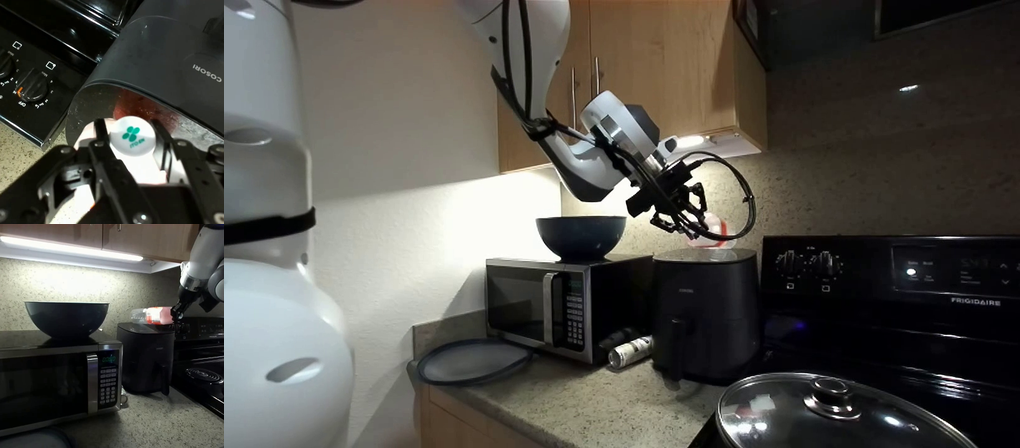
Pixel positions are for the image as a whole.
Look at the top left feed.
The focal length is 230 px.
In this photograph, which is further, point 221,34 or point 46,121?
point 46,121

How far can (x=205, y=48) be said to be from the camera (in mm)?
300

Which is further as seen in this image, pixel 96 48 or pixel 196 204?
pixel 96 48

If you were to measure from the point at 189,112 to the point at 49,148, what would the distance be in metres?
0.250

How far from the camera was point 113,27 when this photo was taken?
0.481 meters

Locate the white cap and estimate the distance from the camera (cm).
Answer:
(132, 135), 15.9 cm

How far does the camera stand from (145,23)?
0.319 m

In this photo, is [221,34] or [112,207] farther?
[221,34]

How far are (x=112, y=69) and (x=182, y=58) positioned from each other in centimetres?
8.6

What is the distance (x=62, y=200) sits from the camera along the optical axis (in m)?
0.116

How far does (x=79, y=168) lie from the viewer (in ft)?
0.382

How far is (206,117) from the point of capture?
270 millimetres

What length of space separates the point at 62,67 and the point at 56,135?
4.72 inches

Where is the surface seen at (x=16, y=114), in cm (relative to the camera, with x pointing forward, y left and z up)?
(35.2, 15.2, -0.4)

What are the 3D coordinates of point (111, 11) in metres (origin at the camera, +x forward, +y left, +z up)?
(0.463, 0.001, 0.201)

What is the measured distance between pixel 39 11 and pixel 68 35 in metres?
0.087

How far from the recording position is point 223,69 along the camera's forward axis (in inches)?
11.62

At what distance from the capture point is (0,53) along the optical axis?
35.4 cm
